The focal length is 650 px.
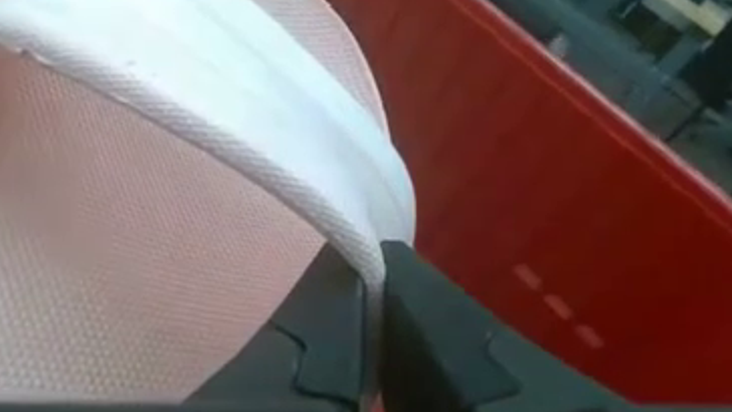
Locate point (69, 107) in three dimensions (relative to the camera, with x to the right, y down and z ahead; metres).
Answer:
(-0.063, -0.021, 0.130)

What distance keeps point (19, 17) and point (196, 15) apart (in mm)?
33

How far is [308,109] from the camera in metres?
0.114

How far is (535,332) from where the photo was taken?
55.6cm

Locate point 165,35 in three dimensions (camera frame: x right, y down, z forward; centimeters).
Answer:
(-3.2, -2.7, 9.9)

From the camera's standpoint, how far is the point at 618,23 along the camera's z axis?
120.16 inches

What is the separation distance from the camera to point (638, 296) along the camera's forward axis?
0.498m

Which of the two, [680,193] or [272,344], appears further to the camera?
[680,193]

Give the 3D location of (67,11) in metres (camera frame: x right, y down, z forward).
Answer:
(-0.044, -0.029, 0.090)

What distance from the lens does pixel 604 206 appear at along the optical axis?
1.592ft

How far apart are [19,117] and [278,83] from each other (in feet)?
0.185

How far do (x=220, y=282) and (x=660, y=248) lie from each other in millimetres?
409

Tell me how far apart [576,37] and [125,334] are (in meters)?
3.183

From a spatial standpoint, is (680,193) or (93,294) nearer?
(93,294)

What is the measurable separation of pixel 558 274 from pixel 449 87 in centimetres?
16.9

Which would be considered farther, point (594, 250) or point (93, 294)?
point (594, 250)

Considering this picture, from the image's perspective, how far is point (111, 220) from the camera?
13.8 centimetres

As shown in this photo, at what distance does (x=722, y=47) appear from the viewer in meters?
3.119

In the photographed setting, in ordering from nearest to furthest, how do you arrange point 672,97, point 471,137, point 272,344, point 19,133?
point 272,344 → point 19,133 → point 471,137 → point 672,97

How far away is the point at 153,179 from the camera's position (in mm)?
141

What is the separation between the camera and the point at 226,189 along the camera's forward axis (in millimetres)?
145

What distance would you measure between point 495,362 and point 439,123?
1.562 feet

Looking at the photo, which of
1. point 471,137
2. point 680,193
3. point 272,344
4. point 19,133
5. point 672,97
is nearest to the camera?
point 272,344
